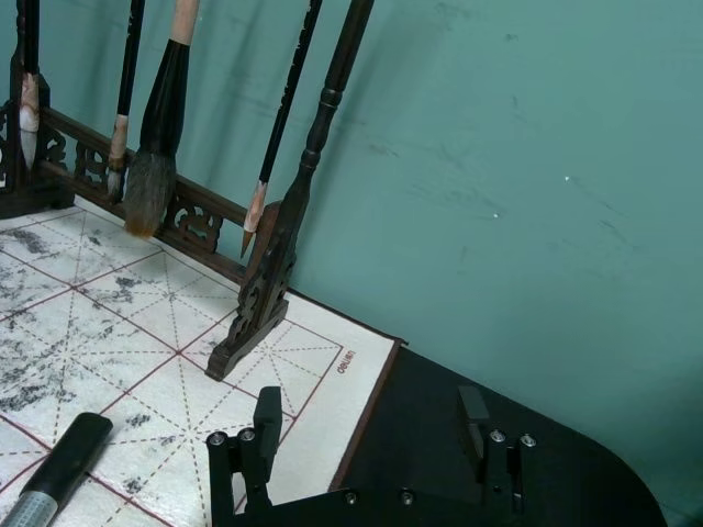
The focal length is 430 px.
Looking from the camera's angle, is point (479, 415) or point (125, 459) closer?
point (479, 415)

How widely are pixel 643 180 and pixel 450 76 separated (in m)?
0.171

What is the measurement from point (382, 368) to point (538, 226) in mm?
181

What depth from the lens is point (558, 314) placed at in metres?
0.387

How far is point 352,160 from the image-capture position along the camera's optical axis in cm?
39.2

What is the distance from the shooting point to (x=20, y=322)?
0.287 meters

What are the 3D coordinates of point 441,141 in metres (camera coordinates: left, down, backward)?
(-0.078, -0.104, -0.366)

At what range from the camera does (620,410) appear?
401 millimetres

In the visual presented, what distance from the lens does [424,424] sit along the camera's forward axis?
333mm

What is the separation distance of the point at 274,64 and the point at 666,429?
19.27 inches

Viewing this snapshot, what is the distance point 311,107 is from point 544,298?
0.270m

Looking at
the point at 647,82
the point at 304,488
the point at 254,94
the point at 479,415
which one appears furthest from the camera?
the point at 254,94

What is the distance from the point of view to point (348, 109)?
37.8 centimetres

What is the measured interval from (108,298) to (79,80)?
0.258 m

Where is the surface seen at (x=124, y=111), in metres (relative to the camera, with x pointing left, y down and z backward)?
(0.160, -0.109, -0.306)

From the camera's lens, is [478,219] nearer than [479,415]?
No

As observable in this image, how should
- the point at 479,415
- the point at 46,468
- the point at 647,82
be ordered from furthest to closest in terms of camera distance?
the point at 647,82, the point at 46,468, the point at 479,415

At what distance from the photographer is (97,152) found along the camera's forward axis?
0.341 metres

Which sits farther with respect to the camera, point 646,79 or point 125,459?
point 646,79

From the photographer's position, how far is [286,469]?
0.860ft

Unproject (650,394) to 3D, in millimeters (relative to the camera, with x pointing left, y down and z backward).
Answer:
(-274, 119, -388)

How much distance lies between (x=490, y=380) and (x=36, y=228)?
17.51 inches

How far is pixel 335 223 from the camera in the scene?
0.417 meters
